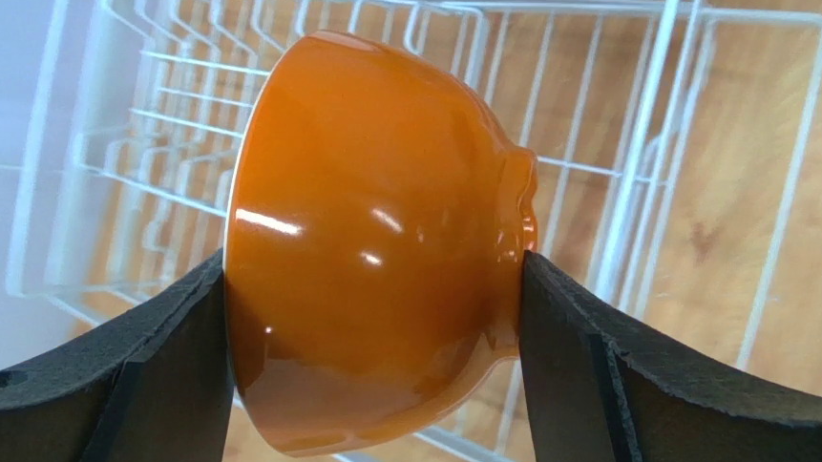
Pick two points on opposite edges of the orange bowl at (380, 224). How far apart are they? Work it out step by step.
Physical size ≈ 9.3 cm
Edge pixels: (343, 451), (411, 56)
Apparent size = √((411 − 343)² + (451 − 56)²) = 401 px
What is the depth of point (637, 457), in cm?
7.7
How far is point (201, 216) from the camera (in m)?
0.543
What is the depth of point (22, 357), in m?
0.605
